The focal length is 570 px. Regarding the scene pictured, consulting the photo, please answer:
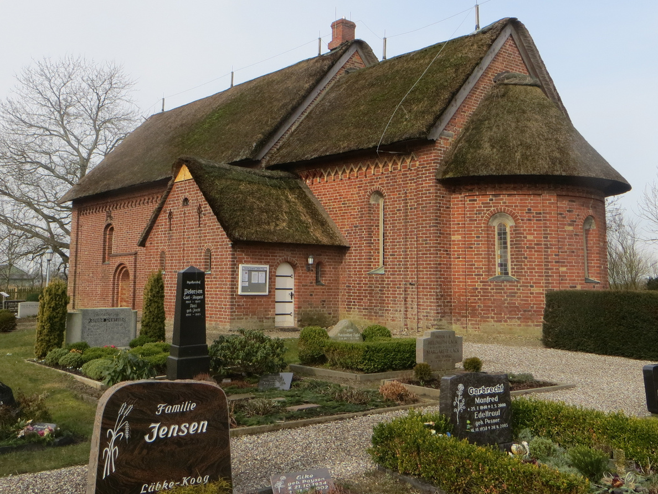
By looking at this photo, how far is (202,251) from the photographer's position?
1700 cm

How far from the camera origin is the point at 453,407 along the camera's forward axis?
575 cm

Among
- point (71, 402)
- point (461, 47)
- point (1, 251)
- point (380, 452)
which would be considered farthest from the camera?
point (1, 251)

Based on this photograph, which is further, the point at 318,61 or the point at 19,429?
the point at 318,61

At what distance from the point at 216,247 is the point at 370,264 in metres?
4.93

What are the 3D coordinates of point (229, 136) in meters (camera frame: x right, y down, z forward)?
(-3.95, -4.35, 22.35)

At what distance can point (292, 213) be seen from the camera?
1809 centimetres

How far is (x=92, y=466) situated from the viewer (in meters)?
3.66

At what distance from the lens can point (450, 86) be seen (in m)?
17.3

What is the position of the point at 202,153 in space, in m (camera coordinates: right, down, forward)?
(-5.01, -3.70, 22.43)

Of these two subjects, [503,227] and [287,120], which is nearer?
[503,227]

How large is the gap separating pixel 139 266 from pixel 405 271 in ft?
39.5

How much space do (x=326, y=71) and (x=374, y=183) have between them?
22.8 ft

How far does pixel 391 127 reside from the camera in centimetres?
1737

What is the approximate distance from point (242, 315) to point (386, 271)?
4.63 meters

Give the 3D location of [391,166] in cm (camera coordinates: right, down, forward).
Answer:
(191, -249, 1773)

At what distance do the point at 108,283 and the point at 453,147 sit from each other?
1694 cm

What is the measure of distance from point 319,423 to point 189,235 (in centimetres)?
1119

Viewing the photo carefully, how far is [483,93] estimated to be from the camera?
1830cm

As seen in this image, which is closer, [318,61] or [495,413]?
[495,413]

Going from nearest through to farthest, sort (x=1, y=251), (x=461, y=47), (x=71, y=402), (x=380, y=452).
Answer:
1. (x=380, y=452)
2. (x=71, y=402)
3. (x=461, y=47)
4. (x=1, y=251)

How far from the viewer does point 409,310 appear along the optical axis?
16884 mm

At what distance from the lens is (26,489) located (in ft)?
15.9
